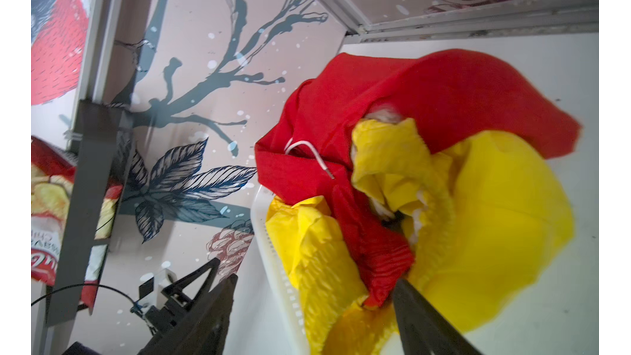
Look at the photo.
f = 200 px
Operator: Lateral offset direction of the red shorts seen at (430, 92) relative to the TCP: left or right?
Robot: Right
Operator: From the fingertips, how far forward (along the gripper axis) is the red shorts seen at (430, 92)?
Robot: 3.9 inches
